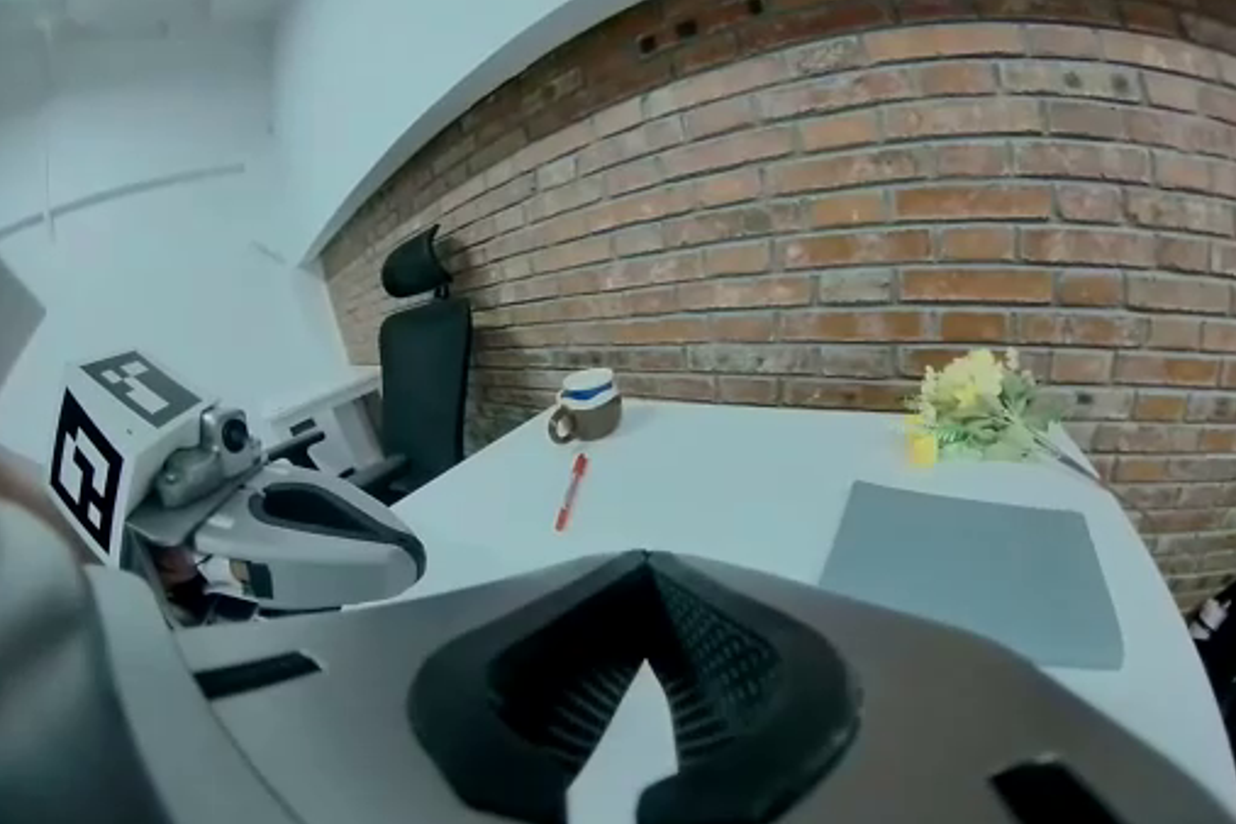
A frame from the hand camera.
[request] the depth at the red pen seen at 581,461? Report lengths in m.
[reply] 0.472 m
[request] Can I get the width of the cup seen at 588,413? Report lengths in m.
[reply] 0.090 m
[request] depth of the cup seen at 588,413
Report lengths in m.
[reply] 0.510 m
